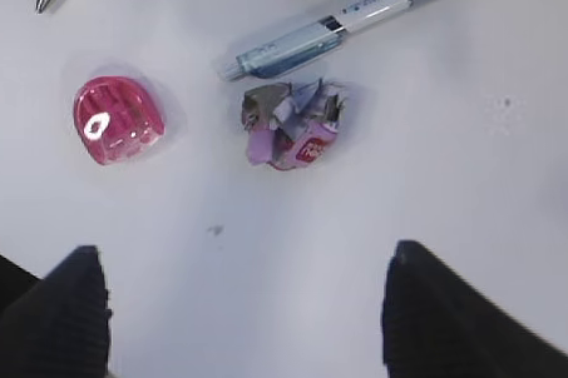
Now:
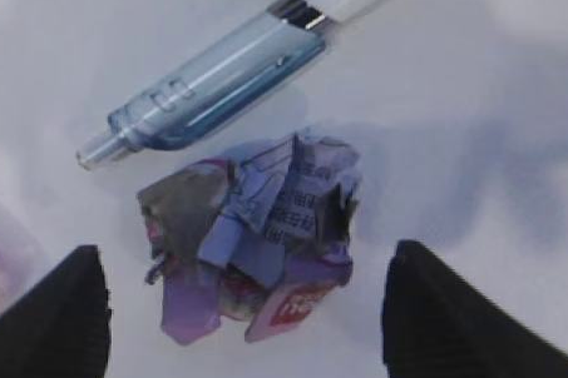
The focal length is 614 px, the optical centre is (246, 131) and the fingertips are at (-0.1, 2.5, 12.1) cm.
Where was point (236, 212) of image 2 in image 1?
[291, 101]
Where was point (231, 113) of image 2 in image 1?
[294, 65]
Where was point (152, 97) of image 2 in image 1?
[259, 50]
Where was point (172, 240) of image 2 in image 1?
[261, 108]
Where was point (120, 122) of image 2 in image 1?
[242, 59]
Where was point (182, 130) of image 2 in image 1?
[269, 69]
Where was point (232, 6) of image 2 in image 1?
[302, 19]
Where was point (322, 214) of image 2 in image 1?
[328, 106]
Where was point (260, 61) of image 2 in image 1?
[311, 42]
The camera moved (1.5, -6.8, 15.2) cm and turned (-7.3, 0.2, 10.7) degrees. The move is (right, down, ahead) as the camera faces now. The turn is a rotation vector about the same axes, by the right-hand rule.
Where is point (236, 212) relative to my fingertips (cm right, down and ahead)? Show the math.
Match in image 1: (291, 101)
Lens distortion: small
Corrected for the turn = (291, 101) rotated by (7.3, -0.2, -10.7) degrees = (276, 14)
Disparity in y = 14 - 212 = -198 px
Pixels from centre = 14 - 131 = -117 px
Depth = (focal length * move down - pixels from centre * move ahead) / disparity = (614 * (-6.8) - (-117) * 15.2) / (-198) = (-4175.2 - (-1778.4)) / (-198) = -2396.8 / (-198) = 12.1 cm
Right of the camera = (x - centre x) * depth / focal length = (236 - 246) * 12.1 / 614 = -0.2 cm
Down from the camera = (y - centre y) * depth / focal length = (212 - 131) * 12.1 / 614 = 1.6 cm
Offset = (right, down, depth) - fingertips = (-0.2, 1.6, 12.1) - (-0.1, 2.5, 12.1) = (-0.1, -0.9, 0.0) cm
If I closed now, would that point be between the fingertips? yes
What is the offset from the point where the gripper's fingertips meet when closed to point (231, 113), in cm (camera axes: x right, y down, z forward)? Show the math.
Match in image 1: (294, 65)
Lens distortion: small
Corrected for the turn = (294, 65) rotated by (7.3, -0.2, -10.7) degrees = (272, -23)
Disparity in y = -23 - 113 = -136 px
Pixels from centre = -23 - 131 = -154 px
Depth = (focal length * move down - pixels from centre * move ahead) / disparity = (614 * (-6.8) - (-154) * 15.2) / (-136) = (-4175.2 - (-2340.8)) / (-136) = -1834.4 / (-136) = 13.5 cm
Right of the camera = (x - centre x) * depth / focal length = (231 - 246) * 13.5 / 614 = -0.3 cm
Down from the camera = (y - centre y) * depth / focal length = (113 - 131) * 13.5 / 614 = -0.4 cm
Offset = (right, down, depth) - fingertips = (-0.3, -0.4, 13.5) - (-0.1, 2.5, 12.1) = (-0.2, -2.9, 1.4) cm
If I closed now, would that point be between the fingertips? no
